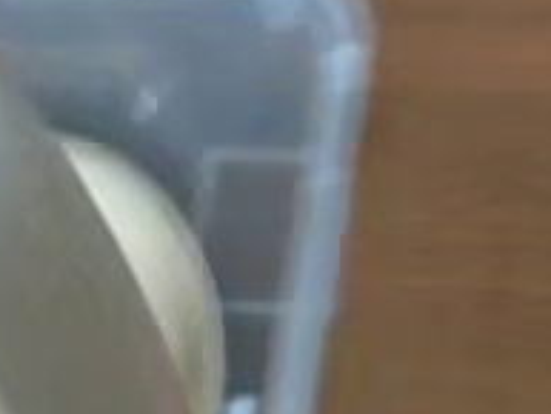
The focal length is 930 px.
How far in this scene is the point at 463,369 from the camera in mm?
398

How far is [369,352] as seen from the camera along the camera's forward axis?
1.339 ft

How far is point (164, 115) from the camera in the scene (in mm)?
411

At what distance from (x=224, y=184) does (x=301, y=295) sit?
0.164 metres

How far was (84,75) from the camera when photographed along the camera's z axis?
1.276 feet

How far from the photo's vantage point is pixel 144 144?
42.4 cm

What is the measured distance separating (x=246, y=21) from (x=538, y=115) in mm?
155

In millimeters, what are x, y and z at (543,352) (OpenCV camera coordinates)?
(111, 62, 395)

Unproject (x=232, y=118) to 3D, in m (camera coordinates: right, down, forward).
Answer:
(-0.020, -0.038, 0.414)

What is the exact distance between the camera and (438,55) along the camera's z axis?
0.449 m

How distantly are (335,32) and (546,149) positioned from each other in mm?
153

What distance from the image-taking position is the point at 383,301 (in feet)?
1.360

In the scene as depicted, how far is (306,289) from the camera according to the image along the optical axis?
0.286 metres

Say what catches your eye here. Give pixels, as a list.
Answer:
- container [309, 149]
